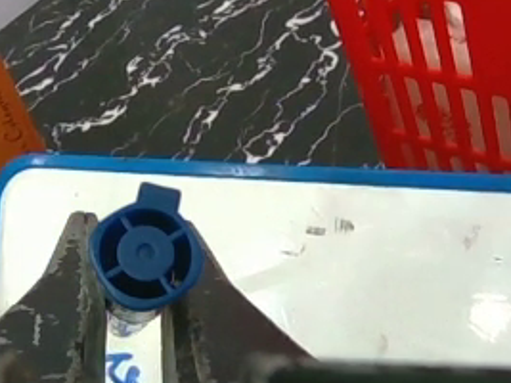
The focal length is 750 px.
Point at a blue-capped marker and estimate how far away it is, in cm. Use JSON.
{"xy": [146, 249], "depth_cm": 9.5}
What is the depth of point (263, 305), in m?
0.257
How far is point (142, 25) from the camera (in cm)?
73.0
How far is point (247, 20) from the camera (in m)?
0.680
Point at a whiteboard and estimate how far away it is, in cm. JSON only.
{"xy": [376, 265], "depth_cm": 25.1}
